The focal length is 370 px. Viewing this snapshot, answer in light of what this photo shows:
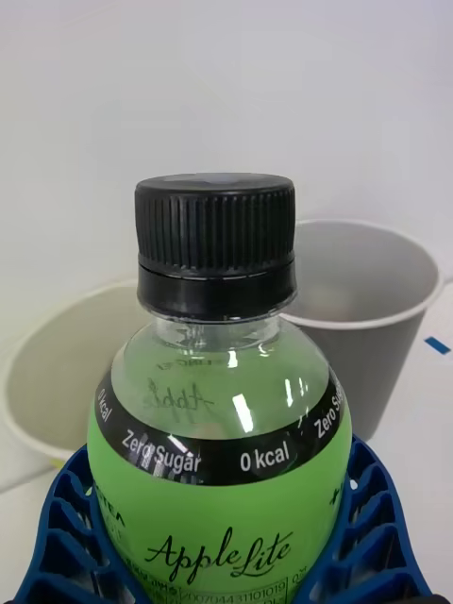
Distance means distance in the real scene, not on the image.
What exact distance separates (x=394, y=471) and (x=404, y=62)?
475 millimetres

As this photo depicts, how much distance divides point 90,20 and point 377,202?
40.0 cm

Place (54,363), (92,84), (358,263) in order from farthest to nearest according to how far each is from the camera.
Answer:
(358,263) → (54,363) → (92,84)

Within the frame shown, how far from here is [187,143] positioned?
14.29 inches

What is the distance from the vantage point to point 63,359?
36.0cm

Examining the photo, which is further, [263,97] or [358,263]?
[358,263]

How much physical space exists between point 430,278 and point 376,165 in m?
0.208

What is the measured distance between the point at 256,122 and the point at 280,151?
4.5cm

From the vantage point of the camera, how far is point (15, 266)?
13.45 inches

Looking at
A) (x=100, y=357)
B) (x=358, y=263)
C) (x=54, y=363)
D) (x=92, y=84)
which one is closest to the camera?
(x=92, y=84)

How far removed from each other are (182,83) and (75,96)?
0.097m

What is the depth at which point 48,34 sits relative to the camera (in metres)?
0.283

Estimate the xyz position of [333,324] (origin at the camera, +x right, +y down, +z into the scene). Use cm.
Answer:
(9.0, 1.7, 30.7)

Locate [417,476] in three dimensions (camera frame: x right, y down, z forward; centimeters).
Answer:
(21.8, 19.5, 41.6)

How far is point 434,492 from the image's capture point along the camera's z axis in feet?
1.315

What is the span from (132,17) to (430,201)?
0.484 metres

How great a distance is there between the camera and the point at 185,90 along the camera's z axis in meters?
0.341

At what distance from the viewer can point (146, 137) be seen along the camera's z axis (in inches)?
13.54

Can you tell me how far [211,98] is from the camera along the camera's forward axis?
0.355 metres

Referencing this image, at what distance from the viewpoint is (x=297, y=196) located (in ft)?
1.474

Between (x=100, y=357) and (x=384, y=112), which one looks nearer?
(x=100, y=357)

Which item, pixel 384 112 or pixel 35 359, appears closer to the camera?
pixel 35 359

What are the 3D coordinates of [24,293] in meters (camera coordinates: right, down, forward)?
(-0.194, -0.010, 0.356)
